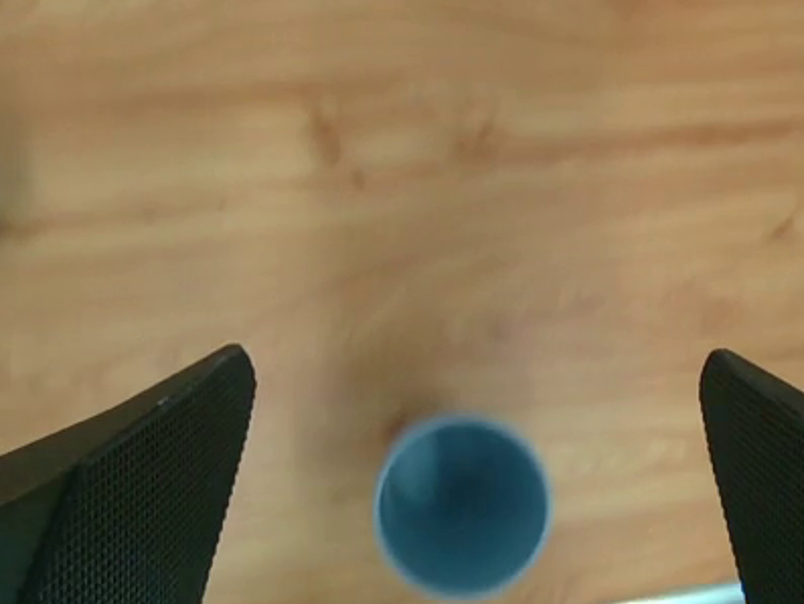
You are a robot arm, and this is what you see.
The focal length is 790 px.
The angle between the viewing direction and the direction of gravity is 4 degrees.
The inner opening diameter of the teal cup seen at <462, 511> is 0.07 metres.
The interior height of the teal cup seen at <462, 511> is 0.10 metres.
